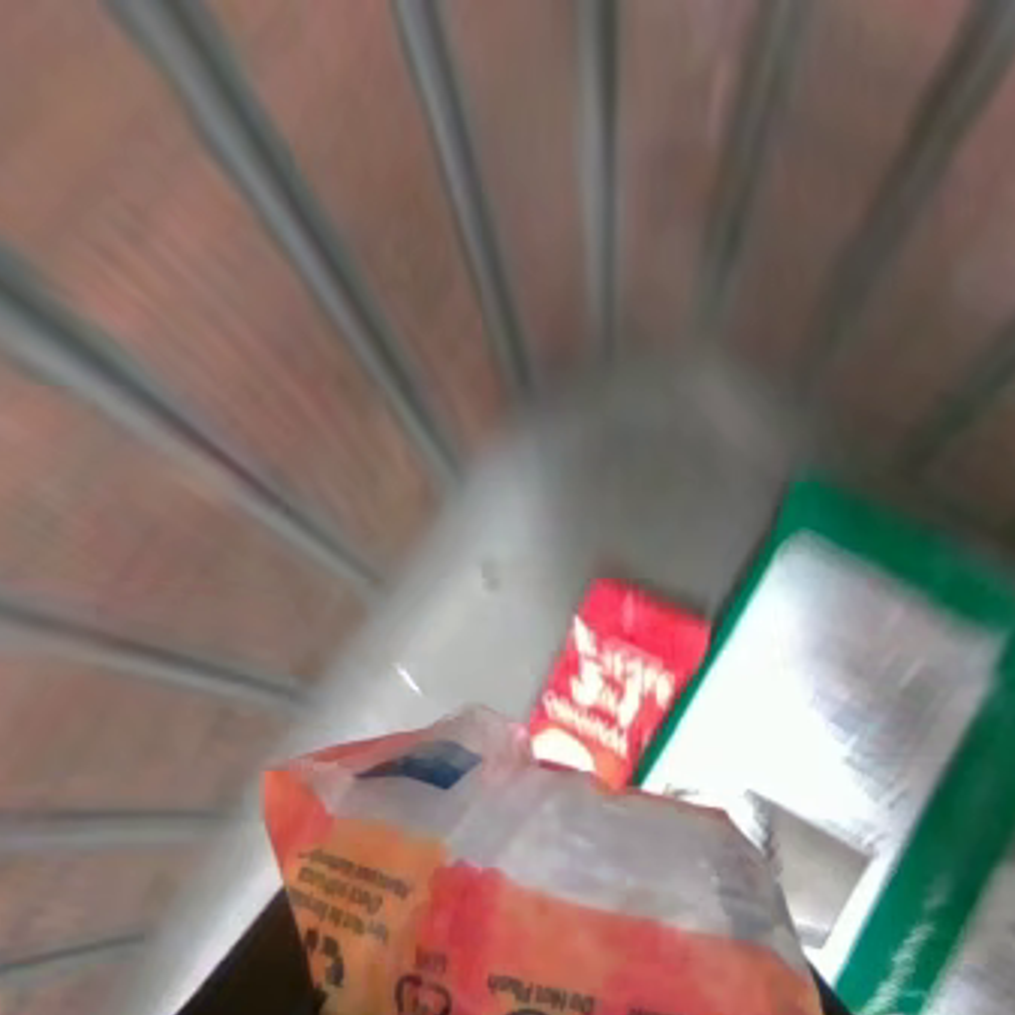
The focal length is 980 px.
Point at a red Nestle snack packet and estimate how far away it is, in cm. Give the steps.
Pixel: (640, 643)
Edges: (559, 658), (667, 712)
Size in the image = sqrt((667 - 559)^2 + (712 - 658)^2) = 121 px
True size ≈ 3.1 cm
Depth = focal length * true size / size in the image = 980 * 3.1 / 121 = 25.1 cm
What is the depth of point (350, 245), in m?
0.18
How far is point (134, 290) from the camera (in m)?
0.14
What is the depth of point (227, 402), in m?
0.17
